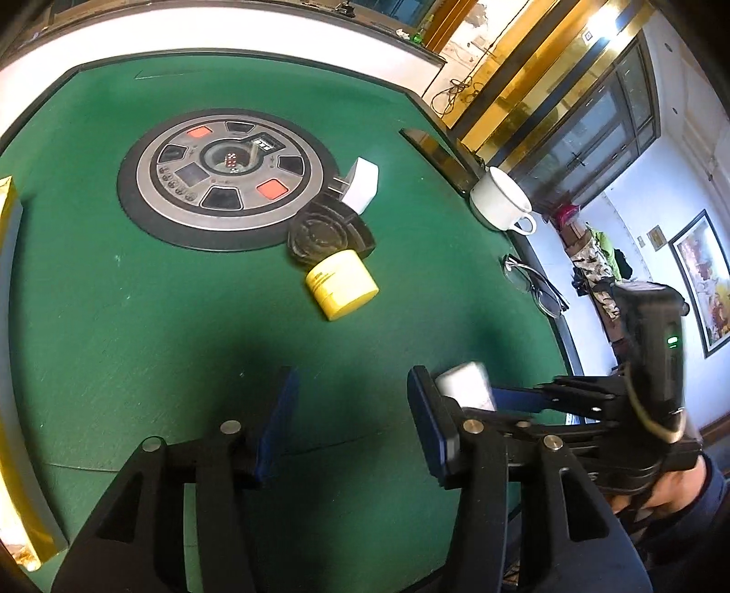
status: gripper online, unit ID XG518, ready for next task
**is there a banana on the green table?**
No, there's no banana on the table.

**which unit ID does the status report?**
The status reports unit ID XG518.

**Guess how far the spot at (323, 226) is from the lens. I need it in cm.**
20.0 centimetres.

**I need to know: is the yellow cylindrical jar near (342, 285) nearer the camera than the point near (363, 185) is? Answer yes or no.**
Yes.

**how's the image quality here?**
Mostly clear, some softness and wide-angle distortion

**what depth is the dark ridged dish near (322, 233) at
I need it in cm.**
19.7 centimetres.

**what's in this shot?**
A green table with a round grey and black panel, a yellow cylinder, a dark ridged object, a white mug and glasses, with black gripper fingers in front and another gripper held by a hand at right.

